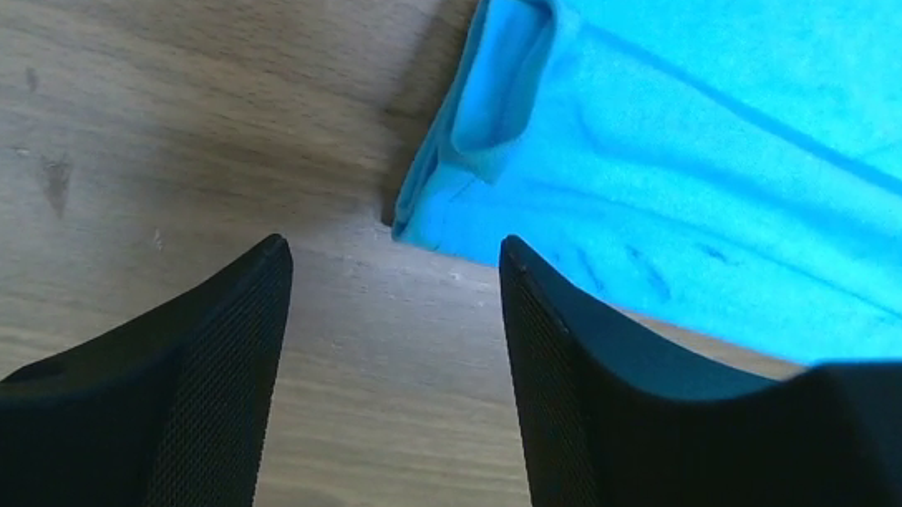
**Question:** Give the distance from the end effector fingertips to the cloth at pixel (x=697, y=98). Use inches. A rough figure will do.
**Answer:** 4

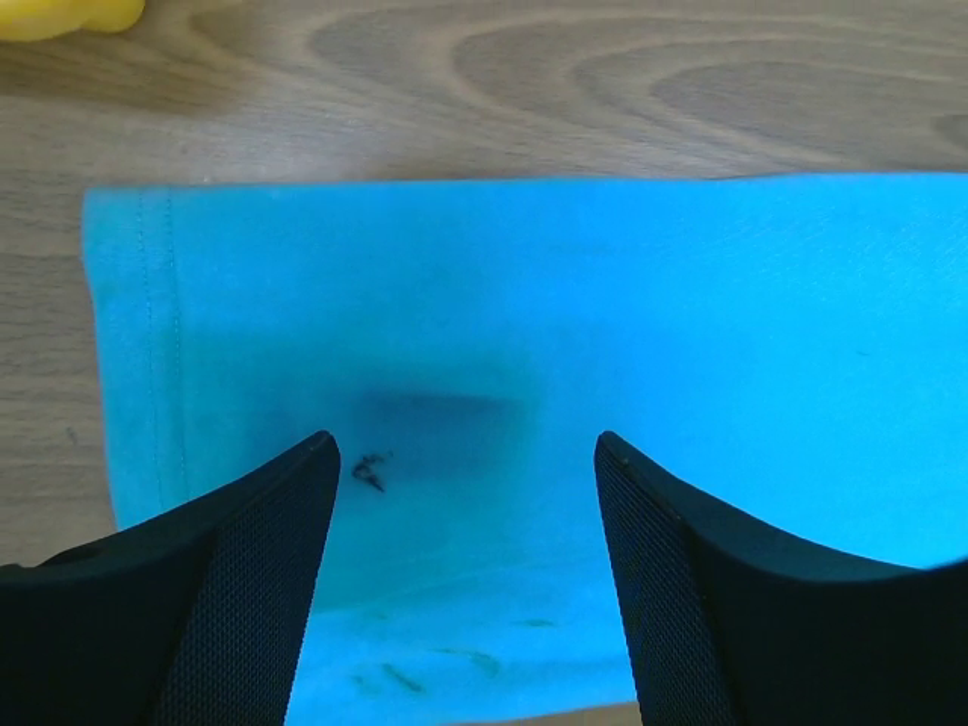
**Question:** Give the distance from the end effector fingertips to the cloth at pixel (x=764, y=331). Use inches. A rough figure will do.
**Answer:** 4

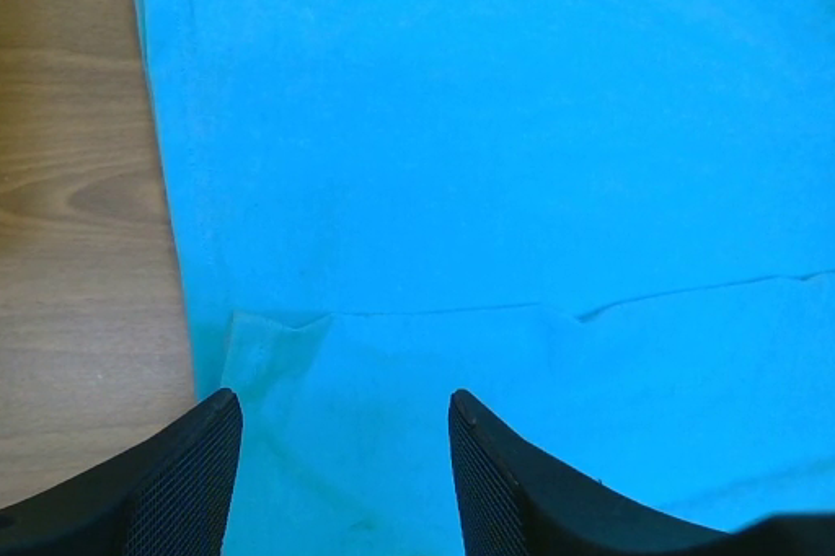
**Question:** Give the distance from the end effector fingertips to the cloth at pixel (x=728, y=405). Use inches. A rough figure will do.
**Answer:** 9

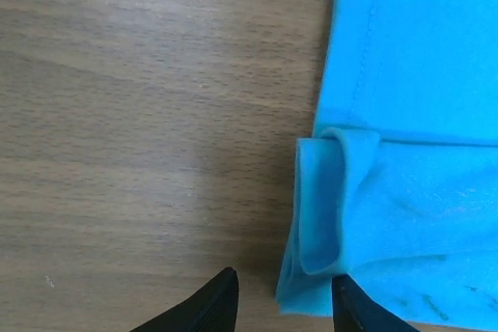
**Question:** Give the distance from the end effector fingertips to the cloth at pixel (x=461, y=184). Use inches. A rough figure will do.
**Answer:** 3

